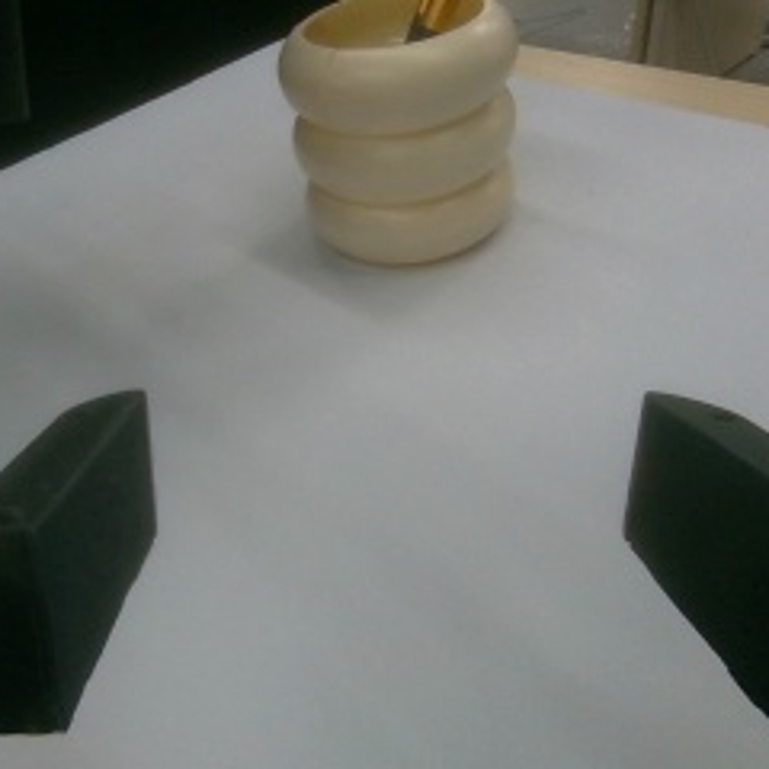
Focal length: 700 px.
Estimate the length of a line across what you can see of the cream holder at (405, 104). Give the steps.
Real size ≈ 9.4 cm
Edge pixels: (296, 132), (511, 132)
Size in the image = 511 - 296 = 215 px
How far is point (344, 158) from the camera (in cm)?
30.0
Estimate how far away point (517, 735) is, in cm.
17.7
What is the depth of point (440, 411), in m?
0.261
